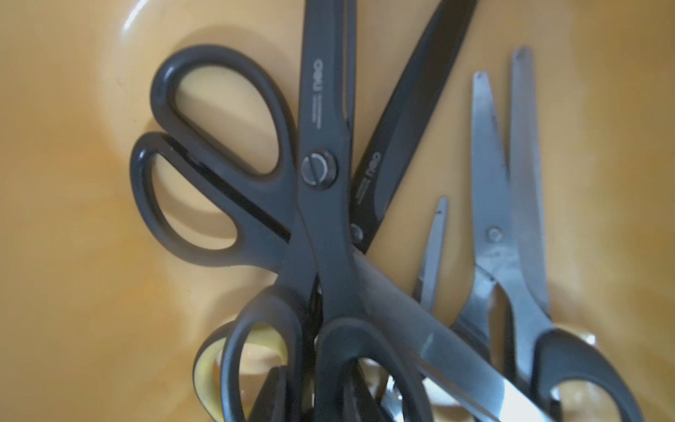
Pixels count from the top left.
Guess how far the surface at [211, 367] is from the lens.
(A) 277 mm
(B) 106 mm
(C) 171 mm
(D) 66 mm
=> (B) 106 mm
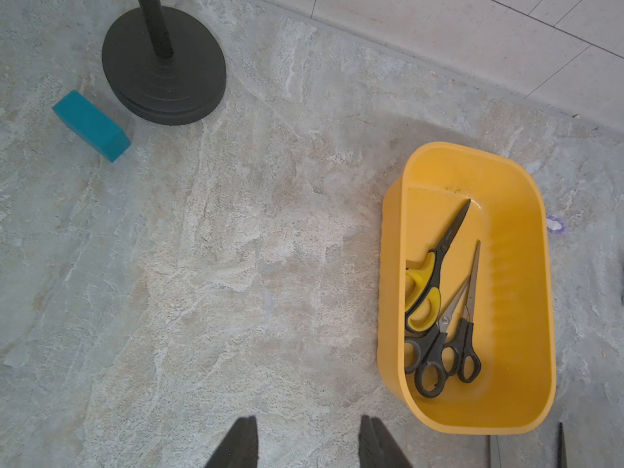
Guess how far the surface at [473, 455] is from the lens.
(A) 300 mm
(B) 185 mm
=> (A) 300 mm
